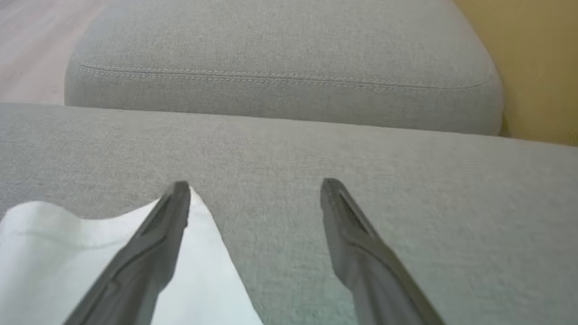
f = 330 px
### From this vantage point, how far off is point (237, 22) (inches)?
Around 15.8 inches.

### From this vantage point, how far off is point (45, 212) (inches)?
Around 5.2 inches.

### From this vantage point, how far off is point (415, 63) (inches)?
Around 15.3 inches.

